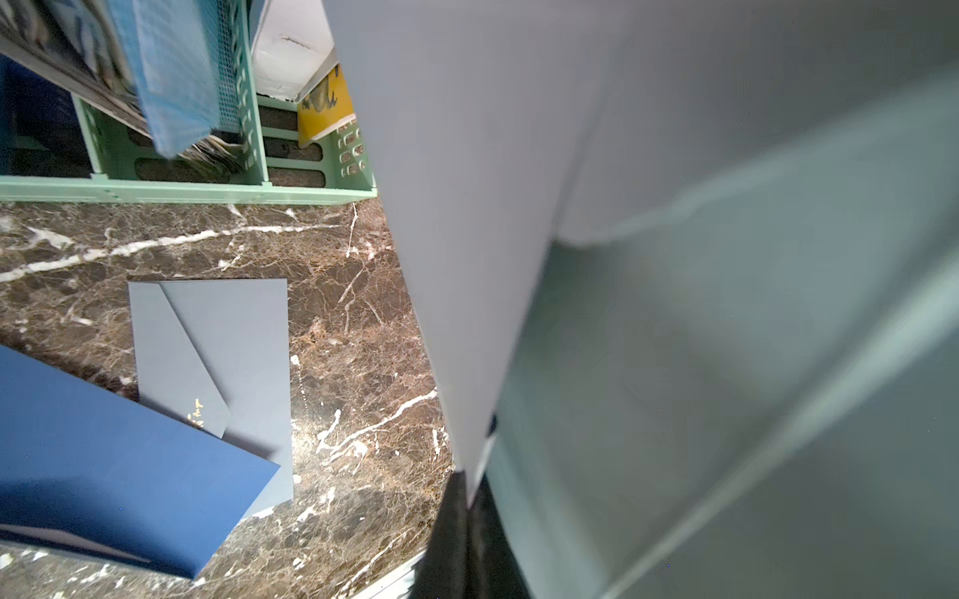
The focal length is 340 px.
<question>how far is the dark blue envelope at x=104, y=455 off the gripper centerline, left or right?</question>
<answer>Something like 28.2 centimetres to the left.</answer>
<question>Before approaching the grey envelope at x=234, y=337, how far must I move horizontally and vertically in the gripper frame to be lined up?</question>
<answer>You'd move 21.3 centimetres to the left and 7.9 centimetres down.</answer>
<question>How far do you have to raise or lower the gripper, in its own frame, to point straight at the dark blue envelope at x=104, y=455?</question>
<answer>You'd move 13.0 centimetres down.</answer>
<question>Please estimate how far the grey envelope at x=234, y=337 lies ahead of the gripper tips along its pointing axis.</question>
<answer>Still 19.5 centimetres.</answer>
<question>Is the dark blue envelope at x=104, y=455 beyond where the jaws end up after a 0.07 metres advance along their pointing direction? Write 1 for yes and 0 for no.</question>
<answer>1</answer>
